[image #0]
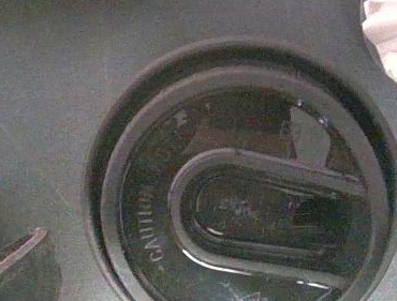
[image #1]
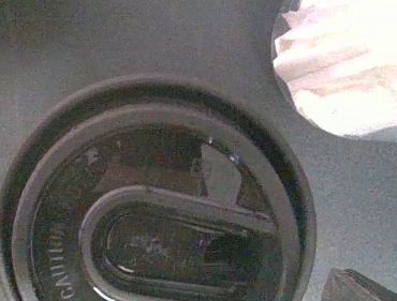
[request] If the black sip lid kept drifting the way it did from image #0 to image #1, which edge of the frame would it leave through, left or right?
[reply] Left.
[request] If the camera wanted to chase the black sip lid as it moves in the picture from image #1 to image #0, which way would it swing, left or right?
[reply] Right.
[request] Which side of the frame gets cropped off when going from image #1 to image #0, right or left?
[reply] Right.
